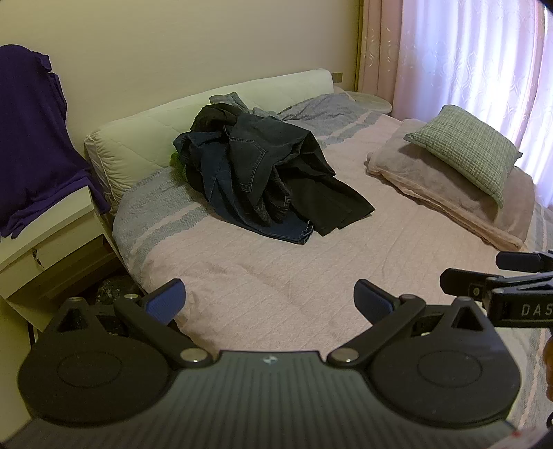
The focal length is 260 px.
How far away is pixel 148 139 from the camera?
876 millimetres

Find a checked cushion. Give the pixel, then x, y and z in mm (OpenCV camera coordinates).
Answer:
(466, 148), at (671, -282, 682)

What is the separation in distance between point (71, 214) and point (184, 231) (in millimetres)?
428

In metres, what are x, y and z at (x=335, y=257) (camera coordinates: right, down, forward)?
(0.171, 0.082, 0.710)

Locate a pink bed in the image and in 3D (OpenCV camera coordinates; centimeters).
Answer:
(276,262), at (0.5, 9.1, 69.2)

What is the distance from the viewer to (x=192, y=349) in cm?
6.5

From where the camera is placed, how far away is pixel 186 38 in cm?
81.3

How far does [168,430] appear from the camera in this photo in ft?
0.118

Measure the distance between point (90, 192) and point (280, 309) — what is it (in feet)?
2.710

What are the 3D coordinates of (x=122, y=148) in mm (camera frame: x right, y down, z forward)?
(-582, -307, 822)

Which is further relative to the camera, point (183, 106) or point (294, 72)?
point (294, 72)

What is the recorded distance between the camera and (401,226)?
0.783 metres

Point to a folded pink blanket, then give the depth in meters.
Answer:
(449,193), 0.753 meters

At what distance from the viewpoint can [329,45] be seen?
1.331 metres

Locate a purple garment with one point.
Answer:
[31, 137]

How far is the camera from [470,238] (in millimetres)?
733

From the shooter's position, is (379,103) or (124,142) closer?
(124,142)

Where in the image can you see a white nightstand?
(52, 249)

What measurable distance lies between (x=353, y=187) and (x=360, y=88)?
1.224m

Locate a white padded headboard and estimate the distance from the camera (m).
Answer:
(145, 135), 0.864 m

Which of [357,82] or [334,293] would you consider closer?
[334,293]

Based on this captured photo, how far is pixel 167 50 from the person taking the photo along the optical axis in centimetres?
79.3

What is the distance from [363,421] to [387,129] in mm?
1488
